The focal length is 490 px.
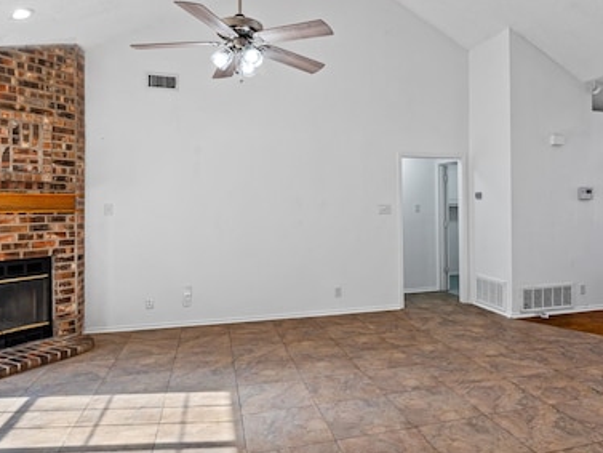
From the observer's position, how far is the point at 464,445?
2.67 meters

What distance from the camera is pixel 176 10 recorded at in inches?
208

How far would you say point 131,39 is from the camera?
544 cm

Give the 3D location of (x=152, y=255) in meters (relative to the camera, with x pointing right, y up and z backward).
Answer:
(-1.58, -0.30, -5.55)

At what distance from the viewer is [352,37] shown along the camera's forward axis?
19.4 feet

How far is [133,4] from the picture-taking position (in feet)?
15.4

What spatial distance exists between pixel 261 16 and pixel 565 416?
5049 millimetres

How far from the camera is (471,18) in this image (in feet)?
18.4

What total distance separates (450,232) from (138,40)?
16.3 ft

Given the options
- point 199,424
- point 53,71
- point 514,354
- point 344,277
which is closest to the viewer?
point 199,424

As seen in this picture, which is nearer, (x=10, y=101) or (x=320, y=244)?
(x=10, y=101)

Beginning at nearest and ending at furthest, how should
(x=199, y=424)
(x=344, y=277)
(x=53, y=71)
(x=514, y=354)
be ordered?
(x=199, y=424) < (x=514, y=354) < (x=53, y=71) < (x=344, y=277)

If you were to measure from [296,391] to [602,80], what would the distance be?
5.17m

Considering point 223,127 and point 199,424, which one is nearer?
point 199,424

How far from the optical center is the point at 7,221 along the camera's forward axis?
4803 millimetres

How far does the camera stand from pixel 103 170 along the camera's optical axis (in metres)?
5.44

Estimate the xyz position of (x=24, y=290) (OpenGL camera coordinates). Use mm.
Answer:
(-2568, -593, -4967)

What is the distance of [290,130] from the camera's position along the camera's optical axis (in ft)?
19.0

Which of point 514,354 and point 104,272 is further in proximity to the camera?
point 104,272

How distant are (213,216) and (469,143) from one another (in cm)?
344

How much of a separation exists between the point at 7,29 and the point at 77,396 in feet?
9.95

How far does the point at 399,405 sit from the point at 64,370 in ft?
9.22

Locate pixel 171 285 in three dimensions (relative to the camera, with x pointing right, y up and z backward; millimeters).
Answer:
(-1394, -644, -5607)
